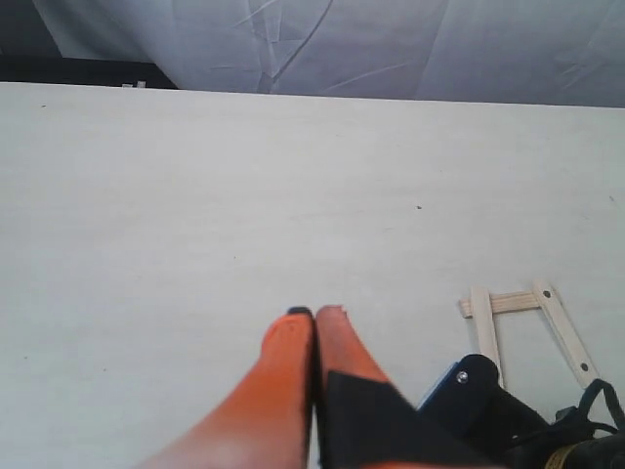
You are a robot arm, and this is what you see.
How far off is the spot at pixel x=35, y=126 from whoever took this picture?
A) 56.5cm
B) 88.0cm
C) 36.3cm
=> A) 56.5cm
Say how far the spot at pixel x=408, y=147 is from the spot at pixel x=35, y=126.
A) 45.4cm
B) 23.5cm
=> A) 45.4cm
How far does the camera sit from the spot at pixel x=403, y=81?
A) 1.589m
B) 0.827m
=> B) 0.827m
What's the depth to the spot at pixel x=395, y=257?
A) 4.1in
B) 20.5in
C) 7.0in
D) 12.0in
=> B) 20.5in
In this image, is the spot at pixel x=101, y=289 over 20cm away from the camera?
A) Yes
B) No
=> A) Yes
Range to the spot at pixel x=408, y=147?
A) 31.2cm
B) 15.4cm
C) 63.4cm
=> C) 63.4cm
